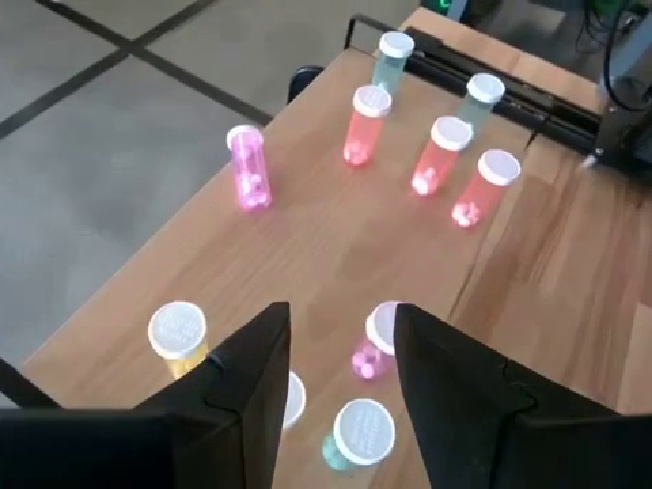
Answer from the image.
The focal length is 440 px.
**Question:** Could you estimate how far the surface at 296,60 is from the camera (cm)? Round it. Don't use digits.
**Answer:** two hundred two centimetres

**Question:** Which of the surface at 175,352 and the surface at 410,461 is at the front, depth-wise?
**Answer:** the surface at 175,352

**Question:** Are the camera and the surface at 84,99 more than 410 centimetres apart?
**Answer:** no

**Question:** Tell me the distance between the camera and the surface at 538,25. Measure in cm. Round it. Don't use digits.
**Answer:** two hundred twenty-six centimetres

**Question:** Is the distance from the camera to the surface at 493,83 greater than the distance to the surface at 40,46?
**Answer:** no

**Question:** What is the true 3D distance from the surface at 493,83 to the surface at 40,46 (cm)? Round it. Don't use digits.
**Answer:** two hundred twelve centimetres

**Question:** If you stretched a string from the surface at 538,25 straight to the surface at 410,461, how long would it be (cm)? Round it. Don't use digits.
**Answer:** two hundred fifty centimetres

